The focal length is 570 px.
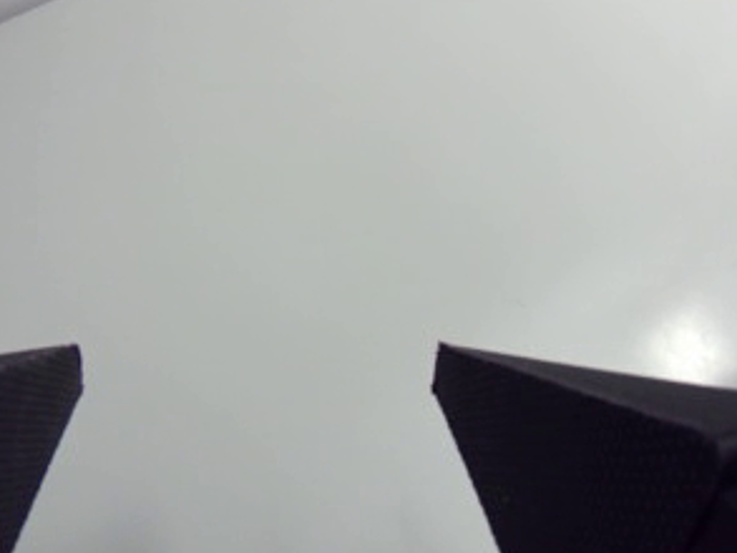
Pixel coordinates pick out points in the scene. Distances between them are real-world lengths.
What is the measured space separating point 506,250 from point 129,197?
0.202 metres

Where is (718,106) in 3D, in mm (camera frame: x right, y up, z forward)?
(237, 100, 314)

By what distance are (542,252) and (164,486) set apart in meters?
0.199

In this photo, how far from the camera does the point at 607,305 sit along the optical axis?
25.2cm

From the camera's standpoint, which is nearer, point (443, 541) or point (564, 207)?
point (443, 541)

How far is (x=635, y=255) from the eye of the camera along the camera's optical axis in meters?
0.264

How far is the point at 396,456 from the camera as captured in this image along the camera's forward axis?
0.732 ft

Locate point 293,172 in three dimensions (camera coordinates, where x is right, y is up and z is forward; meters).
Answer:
(-0.039, 0.055, 0.297)

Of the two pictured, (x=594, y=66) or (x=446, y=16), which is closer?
(x=594, y=66)

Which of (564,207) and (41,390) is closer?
(41,390)

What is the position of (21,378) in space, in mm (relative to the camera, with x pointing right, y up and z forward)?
(-53, -18, 77)

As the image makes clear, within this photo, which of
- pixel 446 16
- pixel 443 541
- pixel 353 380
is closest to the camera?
pixel 443 541

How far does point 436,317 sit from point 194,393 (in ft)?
0.362

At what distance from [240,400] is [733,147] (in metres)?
0.316

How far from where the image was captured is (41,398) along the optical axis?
0.275ft

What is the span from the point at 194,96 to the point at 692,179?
30.5 cm

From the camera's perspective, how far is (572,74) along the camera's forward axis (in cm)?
33.0

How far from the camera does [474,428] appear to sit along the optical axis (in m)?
0.104

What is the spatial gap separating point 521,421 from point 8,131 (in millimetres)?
380

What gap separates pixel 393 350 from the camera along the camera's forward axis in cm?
24.6

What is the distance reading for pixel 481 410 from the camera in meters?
0.102

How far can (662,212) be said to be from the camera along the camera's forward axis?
0.276 m

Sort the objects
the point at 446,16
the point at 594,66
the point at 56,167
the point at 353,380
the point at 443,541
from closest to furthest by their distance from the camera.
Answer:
1. the point at 443,541
2. the point at 353,380
3. the point at 56,167
4. the point at 594,66
5. the point at 446,16
